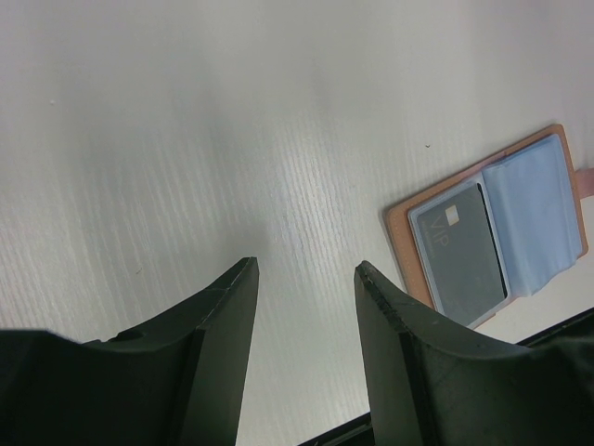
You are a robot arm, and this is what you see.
Query: Give the depth of pixel <548, 48> relative to the camera. No need to be exact.
Result: Approximately 25 centimeters.
Query: Please verify whether the lens is less than 20 centimeters from pixel <534, 151>. (yes/no)
Result: No.
Query: Q: distance between pixel <534, 151> and pixel <559, 163>? No need to be exact.
Result: Approximately 3 centimeters.
Query: Hey, which is nearer the camera, pixel <559, 163> or pixel <349, 325>?
Result: Pixel <349, 325>.
Query: From where this photo was taken, how far away is pixel <205, 31>? No need to be exact.
Result: Approximately 17 centimeters.
Query: Depth estimate for pixel <452, 175>, please. No need to be exact.
Result: Approximately 23 centimeters.
Query: what is distance of pixel <535, 62> to the camera
No need to be exact.
Result: Approximately 24 centimeters.
Query: What's the length of the vector from pixel <452, 175> to pixel <205, 31>? No need to be exact.
Result: Approximately 16 centimeters.
